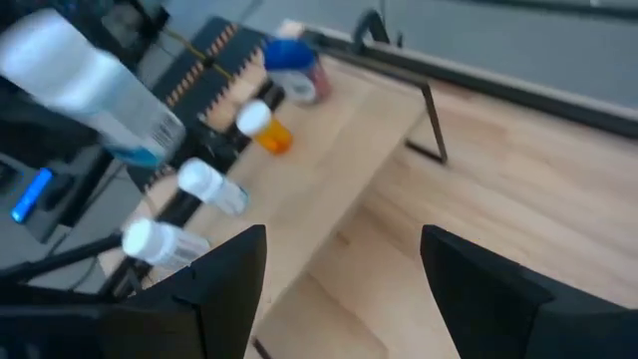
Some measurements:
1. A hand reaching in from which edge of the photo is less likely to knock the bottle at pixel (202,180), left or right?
Right
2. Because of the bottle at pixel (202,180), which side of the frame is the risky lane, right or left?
Left
